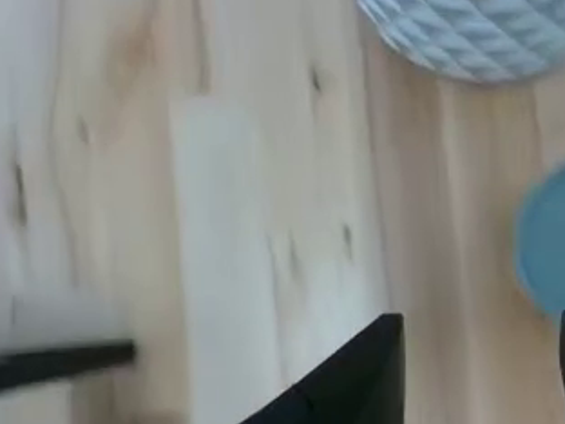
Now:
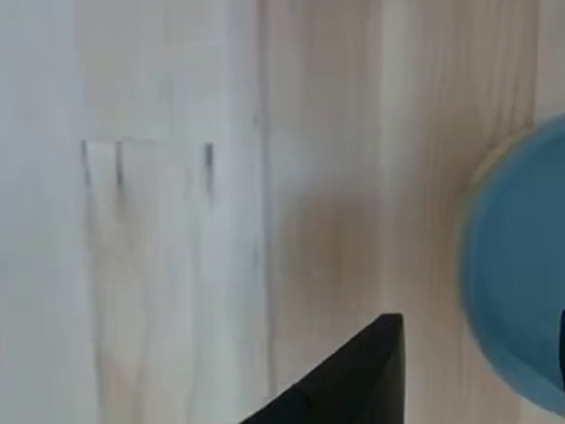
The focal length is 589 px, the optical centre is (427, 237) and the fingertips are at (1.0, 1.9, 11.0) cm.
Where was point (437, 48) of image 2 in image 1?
[480, 150]
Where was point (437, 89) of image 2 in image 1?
[482, 173]
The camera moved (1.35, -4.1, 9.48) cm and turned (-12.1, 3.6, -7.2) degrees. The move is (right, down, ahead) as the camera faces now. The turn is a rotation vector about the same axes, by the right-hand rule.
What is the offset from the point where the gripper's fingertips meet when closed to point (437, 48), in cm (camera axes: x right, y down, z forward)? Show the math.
Same point in image 1: (480, 150)
Lens distortion: small
Without the rotation = (480, 150) rotated by (12.1, -3.6, 7.2) degrees = (464, 23)
Shift in x = 464 - 437 = 27 px
Pixels from centre = 464 - 427 = 37 px
Depth = (focal length × move right - pixels from centre × move ahead) / shift = (589 × 1.35 - 37 × 9.48) / 27 = (795.15 - 350.76) / 27 = 444.39 / 27 = 16.5 cm
Right of the camera = (x - centre x) × depth / focal length = (437 - 427) × 16.5 / 589 = 0.3 cm
Down from the camera = (y - centre y) × depth / focal length = (48 - 237) × 16.5 / 589 = -5.3 cm
Offset = (right, down, depth) - fingertips = (0.3, -5.3, 16.5) - (1.0, 1.9, 11.0) = (-0.7, -7.2, 5.5) cm
Between the fingers? no
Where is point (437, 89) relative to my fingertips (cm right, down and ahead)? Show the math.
Same point in image 1: (482, 173)
Lens distortion: small
Without the rotation = (482, 173) rotated by (12.1, -3.6, 7.2) degrees = (462, 49)
Shift in y = 49 - 89 = -40 px
Pixels from centre = 49 - 237 = -188 px
Depth = (focal length × move down - pixels from centre × move ahead) / shift = (589 × (-4.1) - (-188) × 9.48) / (-40) = (-2414.9 - (-1782.24)) / (-40) = -632.66 / (-40) = 15.8 cm
Right of the camera = (x - centre x) × depth / focal length = (437 - 427) × 15.8 / 589 = 0.3 cm
Down from the camera = (y - centre y) × depth / focal length = (89 - 237) × 15.8 / 589 = -4.0 cm
Offset = (right, down, depth) - fingertips = (0.3, -4.0, 15.8) - (1.0, 1.9, 11.0) = (-0.7, -5.9, 4.8) cm
Between the fingers? no
